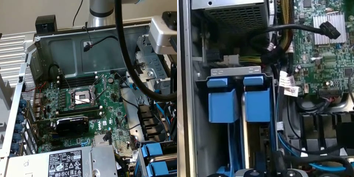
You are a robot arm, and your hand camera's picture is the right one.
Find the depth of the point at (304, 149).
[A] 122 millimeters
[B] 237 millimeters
B
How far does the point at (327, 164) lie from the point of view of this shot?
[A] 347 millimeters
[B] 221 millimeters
B
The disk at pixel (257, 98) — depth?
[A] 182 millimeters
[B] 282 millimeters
A
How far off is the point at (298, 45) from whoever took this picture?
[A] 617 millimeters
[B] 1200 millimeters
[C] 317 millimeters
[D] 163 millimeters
C
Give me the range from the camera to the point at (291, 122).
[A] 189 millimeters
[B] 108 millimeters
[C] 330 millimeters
C
